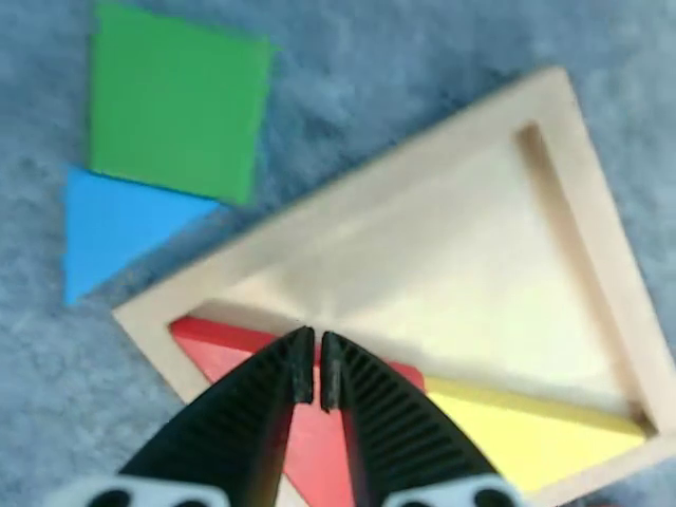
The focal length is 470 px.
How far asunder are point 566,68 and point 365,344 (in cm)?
8.5

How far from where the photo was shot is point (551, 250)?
0.12 metres

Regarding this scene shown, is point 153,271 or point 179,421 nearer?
point 179,421

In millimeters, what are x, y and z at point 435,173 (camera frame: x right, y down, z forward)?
(20, -19, 112)

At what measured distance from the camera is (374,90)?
11.0 cm

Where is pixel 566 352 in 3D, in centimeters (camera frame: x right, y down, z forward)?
(6.1, 2.8, 13.6)

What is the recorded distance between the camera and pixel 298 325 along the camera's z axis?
129 millimetres

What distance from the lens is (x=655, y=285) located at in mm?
132

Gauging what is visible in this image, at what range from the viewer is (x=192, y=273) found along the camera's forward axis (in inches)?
4.56

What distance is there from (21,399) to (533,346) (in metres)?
0.15

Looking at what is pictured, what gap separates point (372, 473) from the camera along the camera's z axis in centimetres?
8.2

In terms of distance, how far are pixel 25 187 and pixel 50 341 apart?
1.67 inches

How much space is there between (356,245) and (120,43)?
0.07m

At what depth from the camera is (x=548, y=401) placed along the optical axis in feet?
0.46

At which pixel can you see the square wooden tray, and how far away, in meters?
[349, 202], 0.112 meters

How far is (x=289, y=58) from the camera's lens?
10.7cm

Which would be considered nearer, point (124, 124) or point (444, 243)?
point (124, 124)

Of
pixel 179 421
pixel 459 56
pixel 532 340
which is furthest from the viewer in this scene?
pixel 532 340
